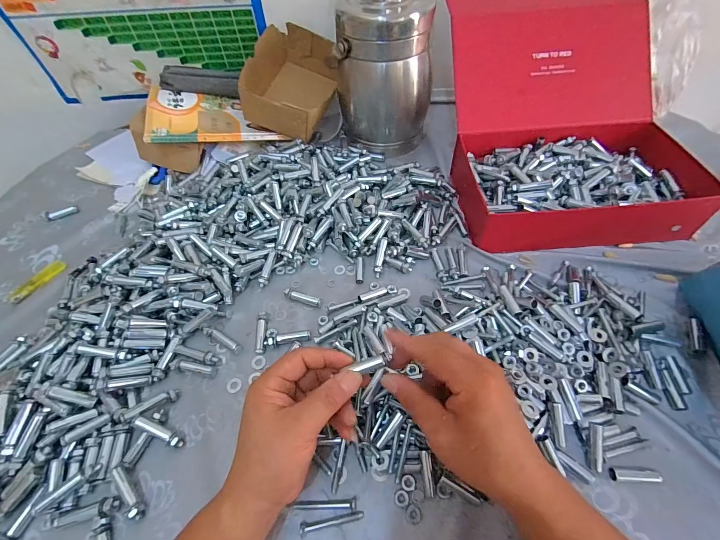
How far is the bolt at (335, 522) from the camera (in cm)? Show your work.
Endpoints: (299, 530), (363, 512)
True size ≈ 5.9 cm
Size in pixels = √((363 - 299)² + (530 - 512)²) = 66 px
Focal length ≈ 340 px
Distance = focal length · true size / size in pixels = 340 · 5.9 / 66 = 30.4 cm
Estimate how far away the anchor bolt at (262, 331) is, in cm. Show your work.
Endpoints: (263, 313), (259, 354)
True size ≈ 5.1 cm
Size in pixels = √((263 - 259)² + (354 - 313)²) = 41 px
Distance = focal length · true size / size in pixels = 340 · 5.1 / 41 = 42.3 cm
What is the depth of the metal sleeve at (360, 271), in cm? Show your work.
Endpoints: (359, 256), (359, 284)
True size ≈ 3.7 cm
Size in pixels = 284 - 256 = 28 px
Distance = focal length · true size / size in pixels = 340 · 3.7 / 28 = 44.9 cm
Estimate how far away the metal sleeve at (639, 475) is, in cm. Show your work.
Endpoints: (609, 474), (662, 476)
True size ≈ 4.8 cm
Size in pixels = √((662 - 609)² + (476 - 474)²) = 53 px
Distance = focal length · true size / size in pixels = 340 · 4.8 / 53 = 30.8 cm
